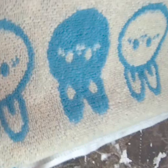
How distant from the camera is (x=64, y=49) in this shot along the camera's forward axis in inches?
5.17

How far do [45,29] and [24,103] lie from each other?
0.131ft

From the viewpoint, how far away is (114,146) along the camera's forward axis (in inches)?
8.59

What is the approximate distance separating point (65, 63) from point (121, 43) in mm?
46

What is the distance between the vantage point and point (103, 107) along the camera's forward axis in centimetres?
16.5

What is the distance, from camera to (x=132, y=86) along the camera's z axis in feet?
0.60

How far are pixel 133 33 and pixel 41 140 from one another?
0.301 feet

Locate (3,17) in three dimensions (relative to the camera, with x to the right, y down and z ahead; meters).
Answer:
(-0.038, -0.030, 0.099)

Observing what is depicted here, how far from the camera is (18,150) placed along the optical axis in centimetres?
12.2

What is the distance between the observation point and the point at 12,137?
0.12 m

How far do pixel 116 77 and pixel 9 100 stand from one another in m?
0.08

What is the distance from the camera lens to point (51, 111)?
0.13 meters

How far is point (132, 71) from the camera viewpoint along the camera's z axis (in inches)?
7.06

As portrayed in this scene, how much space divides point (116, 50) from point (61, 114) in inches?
2.17

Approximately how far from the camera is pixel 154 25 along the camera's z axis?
181 millimetres

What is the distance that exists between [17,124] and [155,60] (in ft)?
0.40

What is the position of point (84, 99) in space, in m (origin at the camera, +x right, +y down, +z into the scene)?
(-0.001, 0.009, 0.151)

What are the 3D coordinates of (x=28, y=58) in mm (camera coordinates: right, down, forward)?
(-29, -13, 116)
